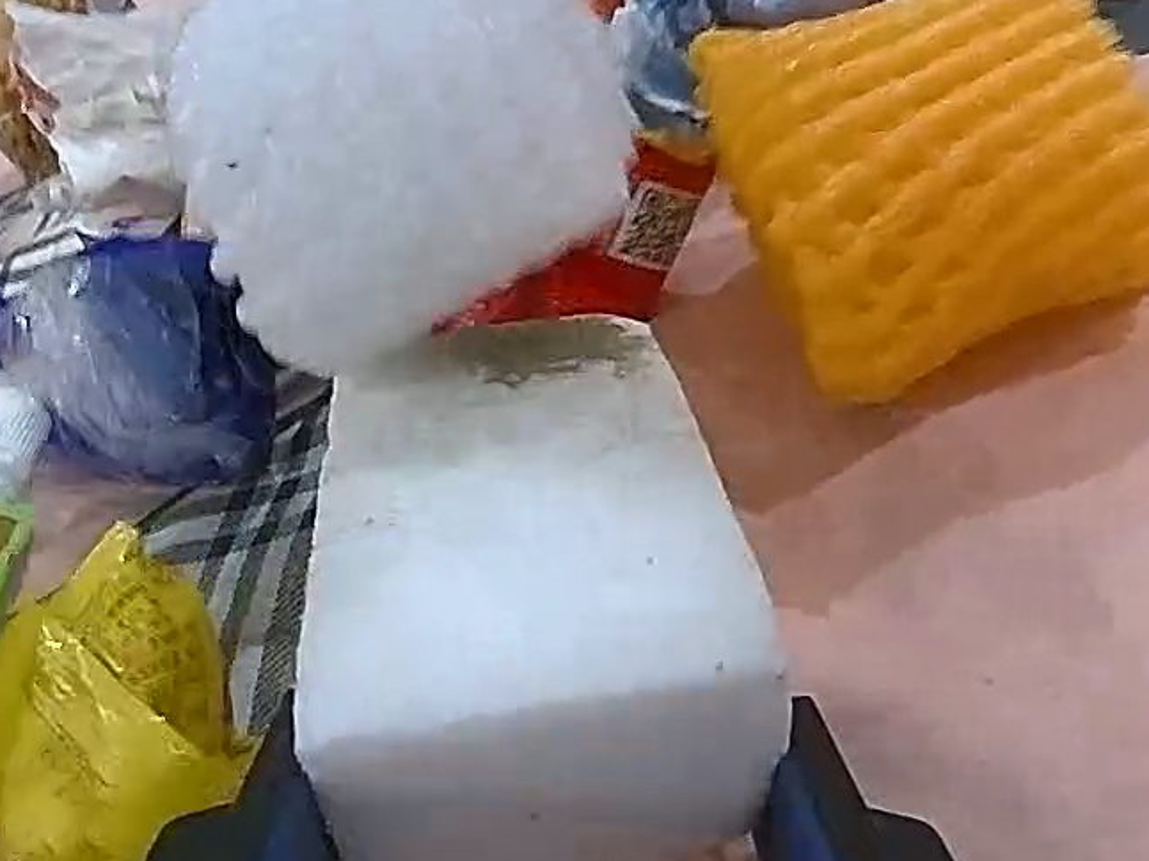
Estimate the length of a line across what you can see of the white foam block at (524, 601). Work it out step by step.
True span ≈ 4.7 cm
Edges: (298, 649), (750, 555)
Span in the image = √((750 − 298)² + (649 − 555)²) = 462 px
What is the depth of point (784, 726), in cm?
10.2
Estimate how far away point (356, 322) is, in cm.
13.8
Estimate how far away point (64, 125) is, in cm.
25.8
